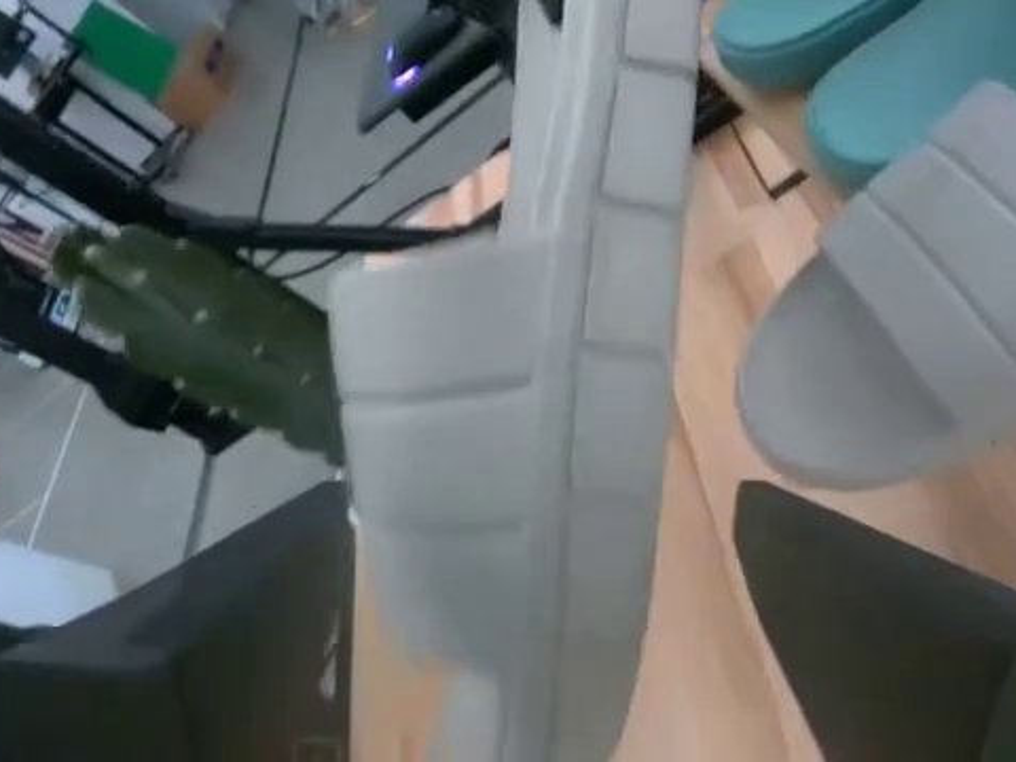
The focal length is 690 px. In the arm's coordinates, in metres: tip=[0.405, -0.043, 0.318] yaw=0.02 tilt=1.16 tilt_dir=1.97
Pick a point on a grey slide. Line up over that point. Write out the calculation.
Grey slide: at (970, 316)
Going straight down, the gripper lands at: (601, 530)
Error right in the image ≈ 0.069 m
Error up in the image ≈ 0.092 m
Image right, in the arm's axes = (cos(yaw), sin(yaw)) = (cos(0.02), sin(0.02)) = (1.000, 0.020)
Image up, in the arm's axes = (-sin(yaw), cos(yaw)) = (-0.020, 1.000)
Move = error right × image right + error up × image up = 0.069 × (1.000, 0.020) + 0.092 × (-0.020, 1.000) = (0.067, 0.093) m
Goal = tip + move = (0.405, -0.043) + (0.067, 0.093) = (0.472, 0.050) m
Length of the move = √(0.067² + 0.093²) = 0.115 m
Lined up already (within 0.02 m)? 0.115 ≥ 0.02, so no
